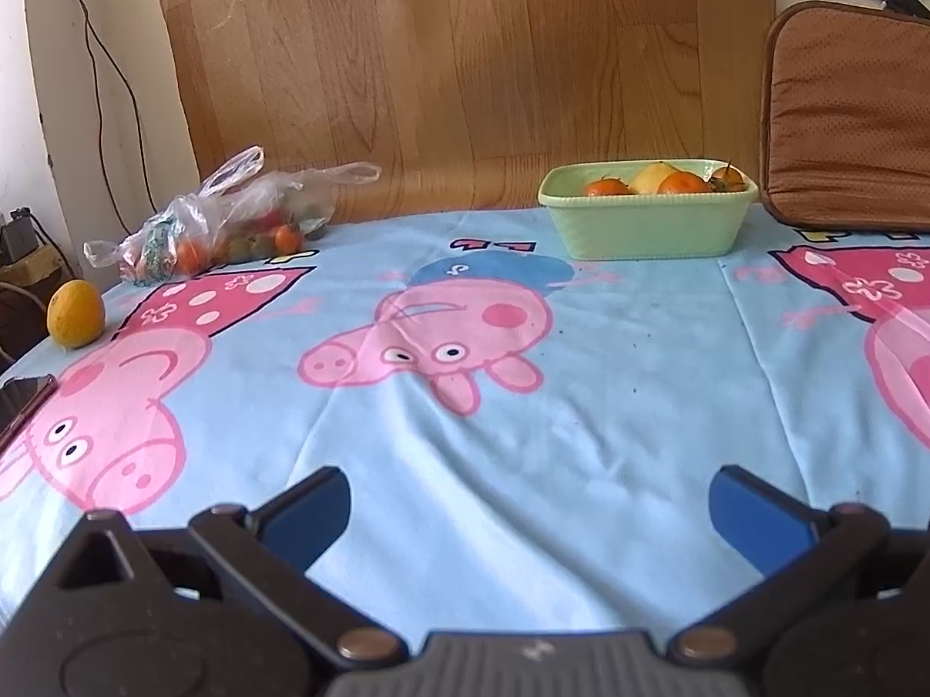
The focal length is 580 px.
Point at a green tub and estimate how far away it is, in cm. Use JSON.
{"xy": [647, 222], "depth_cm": 41.4}
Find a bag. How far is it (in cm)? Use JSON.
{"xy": [231, 222], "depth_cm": 54.0}
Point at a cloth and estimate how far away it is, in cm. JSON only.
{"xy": [524, 395], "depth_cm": 29.2}
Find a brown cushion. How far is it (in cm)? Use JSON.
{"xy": [901, 125], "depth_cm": 52.9}
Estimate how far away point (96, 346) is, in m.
0.41
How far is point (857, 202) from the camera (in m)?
0.52
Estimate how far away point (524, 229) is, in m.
0.54
